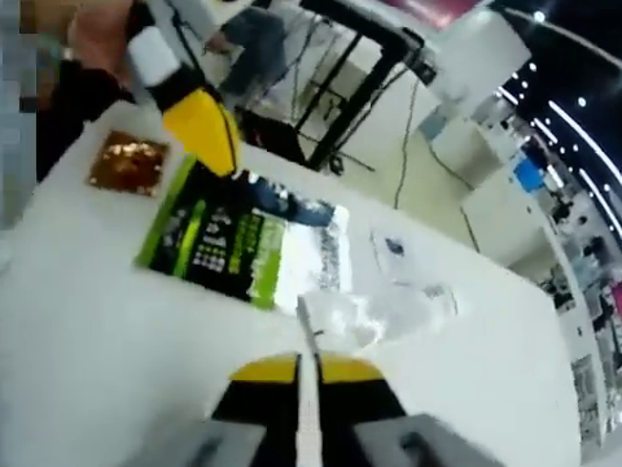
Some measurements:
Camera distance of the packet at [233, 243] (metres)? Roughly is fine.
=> Approx. 0.19 metres.
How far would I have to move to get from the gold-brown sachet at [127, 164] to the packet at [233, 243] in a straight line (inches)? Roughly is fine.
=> Approx. 4 inches.
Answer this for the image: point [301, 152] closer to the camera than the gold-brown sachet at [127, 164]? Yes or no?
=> No.
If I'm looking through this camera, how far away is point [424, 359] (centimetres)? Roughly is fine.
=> Approx. 22 centimetres.
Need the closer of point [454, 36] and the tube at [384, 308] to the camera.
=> The tube at [384, 308].
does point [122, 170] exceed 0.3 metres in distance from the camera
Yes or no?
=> No.
